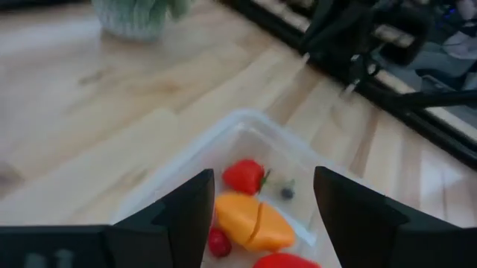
Question: fingers to the red cherry how far
1: 20.8 centimetres
2: 11.5 centimetres
Answer: 2

